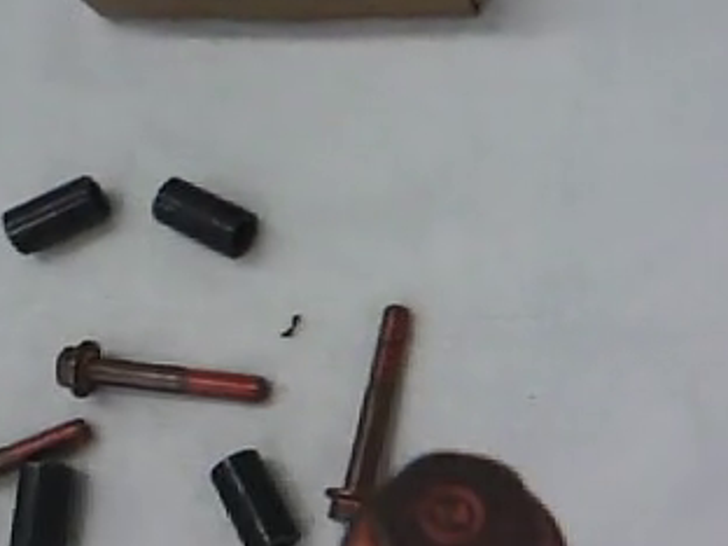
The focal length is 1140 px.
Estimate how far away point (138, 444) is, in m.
0.397
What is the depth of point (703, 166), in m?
0.378
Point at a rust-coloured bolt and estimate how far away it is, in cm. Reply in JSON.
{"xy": [85, 369], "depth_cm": 39.5}
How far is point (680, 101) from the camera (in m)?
0.385
